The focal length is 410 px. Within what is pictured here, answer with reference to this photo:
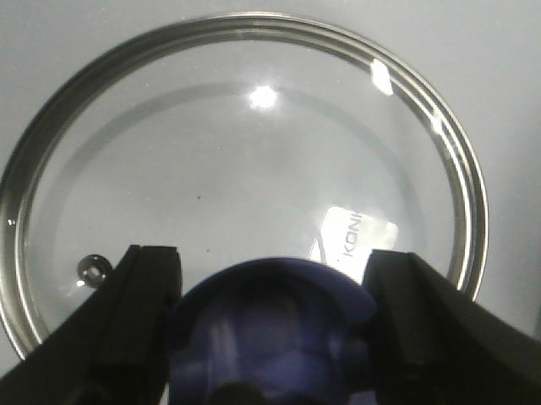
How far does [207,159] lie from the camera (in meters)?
0.173

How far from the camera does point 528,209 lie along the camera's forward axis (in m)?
0.195

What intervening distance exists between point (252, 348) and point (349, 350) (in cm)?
2.1

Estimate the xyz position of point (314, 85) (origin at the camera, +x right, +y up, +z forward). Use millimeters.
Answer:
(18, 41, 171)

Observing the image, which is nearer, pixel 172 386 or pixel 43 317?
pixel 172 386

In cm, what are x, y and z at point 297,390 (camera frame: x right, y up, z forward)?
(0.6, -4.4, 8.8)

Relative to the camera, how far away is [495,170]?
188 mm

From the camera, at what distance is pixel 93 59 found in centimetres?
15.2

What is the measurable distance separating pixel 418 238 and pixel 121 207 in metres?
0.133

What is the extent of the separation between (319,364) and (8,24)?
0.503 ft

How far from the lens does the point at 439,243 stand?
0.639 feet

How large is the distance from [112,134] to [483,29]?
6.18 inches

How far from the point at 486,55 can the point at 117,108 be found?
15.2 centimetres

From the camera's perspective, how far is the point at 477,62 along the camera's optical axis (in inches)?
6.89

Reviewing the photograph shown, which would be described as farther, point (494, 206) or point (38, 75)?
point (494, 206)

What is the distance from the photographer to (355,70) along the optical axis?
0.564 ft

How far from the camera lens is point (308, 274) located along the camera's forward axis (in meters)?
0.093

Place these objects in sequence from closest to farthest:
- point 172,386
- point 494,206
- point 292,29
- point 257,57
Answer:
1. point 172,386
2. point 292,29
3. point 257,57
4. point 494,206

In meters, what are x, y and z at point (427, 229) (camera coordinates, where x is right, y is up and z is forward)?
(0.072, -0.021, 0.193)

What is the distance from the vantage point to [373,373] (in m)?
0.092

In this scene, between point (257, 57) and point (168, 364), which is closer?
point (168, 364)

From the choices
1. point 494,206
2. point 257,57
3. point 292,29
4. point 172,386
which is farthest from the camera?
point 494,206

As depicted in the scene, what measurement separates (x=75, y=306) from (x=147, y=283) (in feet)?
0.334
